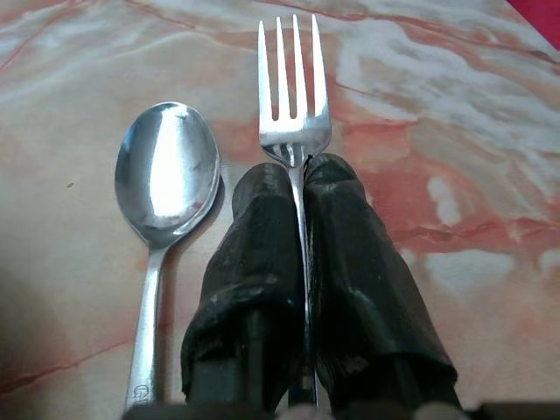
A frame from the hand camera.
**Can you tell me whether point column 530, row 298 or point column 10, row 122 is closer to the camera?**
point column 530, row 298

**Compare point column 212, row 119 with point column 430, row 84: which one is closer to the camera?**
point column 212, row 119

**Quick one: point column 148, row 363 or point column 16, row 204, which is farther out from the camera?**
point column 16, row 204

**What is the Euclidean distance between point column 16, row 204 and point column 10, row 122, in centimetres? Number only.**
5.2

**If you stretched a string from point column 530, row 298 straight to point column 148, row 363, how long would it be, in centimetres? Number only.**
12.7

